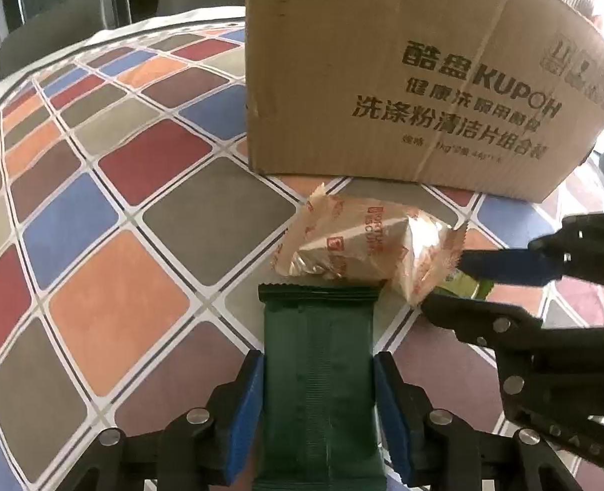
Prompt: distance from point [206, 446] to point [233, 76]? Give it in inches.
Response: ~11.6 in

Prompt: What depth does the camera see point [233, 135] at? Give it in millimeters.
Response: ~205 mm

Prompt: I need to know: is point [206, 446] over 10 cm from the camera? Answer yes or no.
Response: no

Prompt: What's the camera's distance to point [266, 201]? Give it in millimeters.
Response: ~173 mm

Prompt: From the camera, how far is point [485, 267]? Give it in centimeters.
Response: ~13.5 cm

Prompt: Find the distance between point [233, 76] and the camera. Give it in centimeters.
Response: ~26.1 cm

